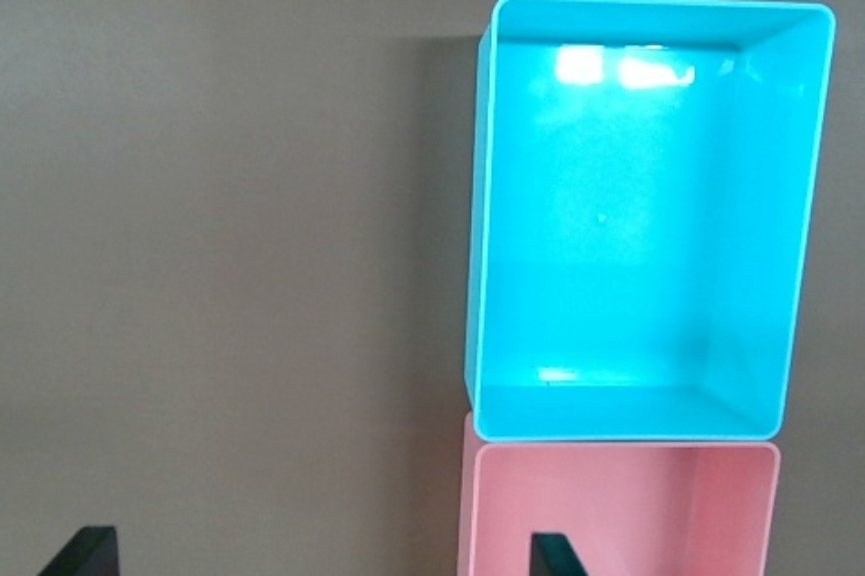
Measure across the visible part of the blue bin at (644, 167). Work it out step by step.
Actual size ≈ 32.2 cm
Edges: (639, 438), (658, 0)
Size in the image = √((658 - 639)² + (438 - 0)²) = 438 px
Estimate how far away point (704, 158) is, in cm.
59.9
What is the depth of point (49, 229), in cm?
58.7
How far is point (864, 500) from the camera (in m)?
0.667
